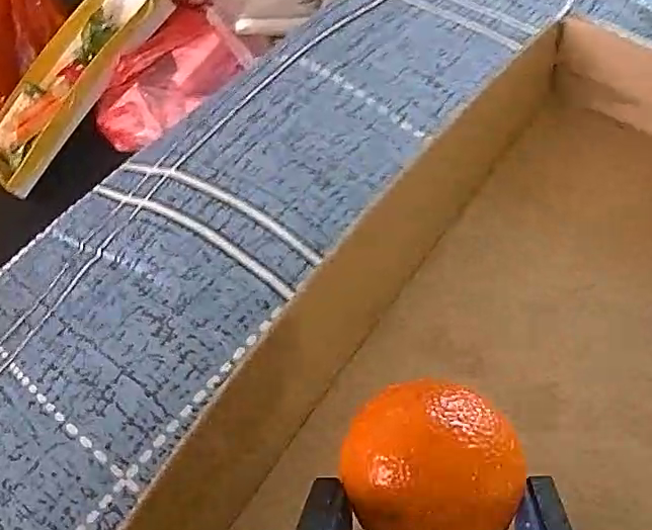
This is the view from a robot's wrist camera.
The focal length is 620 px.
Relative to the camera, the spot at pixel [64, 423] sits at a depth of 15.7 centimetres.
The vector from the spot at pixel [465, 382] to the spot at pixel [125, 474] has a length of 9.6 centimetres.
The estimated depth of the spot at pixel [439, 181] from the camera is 18.2 centimetres.
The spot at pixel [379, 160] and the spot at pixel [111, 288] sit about 9.9 centimetres from each other.
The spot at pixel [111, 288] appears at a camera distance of 18.9 centimetres.
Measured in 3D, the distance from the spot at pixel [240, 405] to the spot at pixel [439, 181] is 8.9 centimetres.
